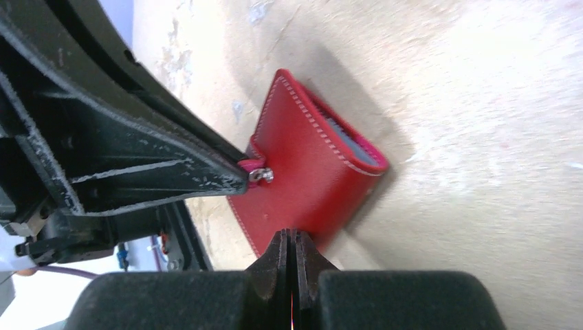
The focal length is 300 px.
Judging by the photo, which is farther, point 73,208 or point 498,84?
point 73,208

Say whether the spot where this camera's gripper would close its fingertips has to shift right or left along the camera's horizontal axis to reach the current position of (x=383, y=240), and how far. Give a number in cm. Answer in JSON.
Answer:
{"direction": "right", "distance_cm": 4.2}

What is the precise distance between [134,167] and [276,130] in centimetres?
6.9

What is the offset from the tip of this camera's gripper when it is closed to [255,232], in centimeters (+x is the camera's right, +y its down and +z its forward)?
(-2.3, 1.2, 3.3)

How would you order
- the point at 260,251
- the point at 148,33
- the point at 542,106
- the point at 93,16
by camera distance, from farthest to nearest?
1. the point at 148,33
2. the point at 260,251
3. the point at 93,16
4. the point at 542,106

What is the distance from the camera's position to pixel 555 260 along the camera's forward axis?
88mm

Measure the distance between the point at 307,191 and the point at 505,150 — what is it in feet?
0.256

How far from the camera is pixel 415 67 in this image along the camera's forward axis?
0.114 metres

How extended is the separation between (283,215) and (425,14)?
109mm

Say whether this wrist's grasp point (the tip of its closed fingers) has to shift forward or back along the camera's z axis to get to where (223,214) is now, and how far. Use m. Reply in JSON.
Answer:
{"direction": "forward", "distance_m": 0.133}

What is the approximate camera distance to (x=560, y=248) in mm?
86

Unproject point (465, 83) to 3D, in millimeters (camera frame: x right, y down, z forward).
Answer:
(57, -29, 101)

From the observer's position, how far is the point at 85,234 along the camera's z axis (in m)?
0.334

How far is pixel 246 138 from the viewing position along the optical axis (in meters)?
0.225

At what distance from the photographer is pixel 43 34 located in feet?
0.325

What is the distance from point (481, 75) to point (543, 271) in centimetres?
6.4

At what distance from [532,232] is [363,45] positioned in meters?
0.095

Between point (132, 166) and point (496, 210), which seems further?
point (132, 166)

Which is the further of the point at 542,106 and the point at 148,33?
the point at 148,33

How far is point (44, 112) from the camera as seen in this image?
0.113m

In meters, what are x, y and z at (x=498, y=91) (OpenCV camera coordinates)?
(0.064, -0.025, 0.093)

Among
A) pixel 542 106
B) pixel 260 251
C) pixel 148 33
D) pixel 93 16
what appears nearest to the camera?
pixel 542 106

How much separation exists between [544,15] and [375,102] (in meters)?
0.061

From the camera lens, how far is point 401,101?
12.0 cm

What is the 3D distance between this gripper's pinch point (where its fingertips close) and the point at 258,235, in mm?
40

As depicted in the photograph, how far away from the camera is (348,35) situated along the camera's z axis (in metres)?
0.137

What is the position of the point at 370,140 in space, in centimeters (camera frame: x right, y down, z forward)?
(3.3, -1.3, 13.5)
